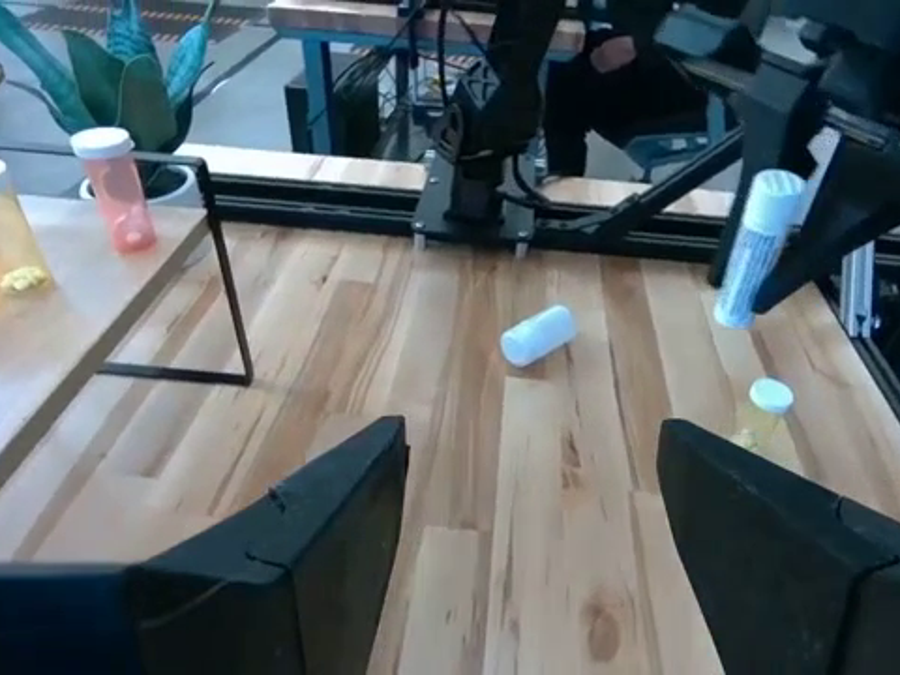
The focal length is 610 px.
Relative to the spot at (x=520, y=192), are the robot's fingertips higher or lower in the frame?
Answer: lower
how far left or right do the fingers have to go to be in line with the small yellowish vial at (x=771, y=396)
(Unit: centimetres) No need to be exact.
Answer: 18 centimetres to the right
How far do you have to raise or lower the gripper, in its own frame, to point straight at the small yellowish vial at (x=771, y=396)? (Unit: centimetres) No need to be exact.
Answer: 12 centimetres down
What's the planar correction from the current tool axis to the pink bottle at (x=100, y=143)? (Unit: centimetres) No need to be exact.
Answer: 21 centimetres to the left, 5 centimetres up
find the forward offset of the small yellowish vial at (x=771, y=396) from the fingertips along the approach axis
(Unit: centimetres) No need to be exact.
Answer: 28 centimetres
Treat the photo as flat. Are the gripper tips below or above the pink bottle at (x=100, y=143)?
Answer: below
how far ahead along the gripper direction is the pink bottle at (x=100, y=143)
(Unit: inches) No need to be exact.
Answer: 9 inches
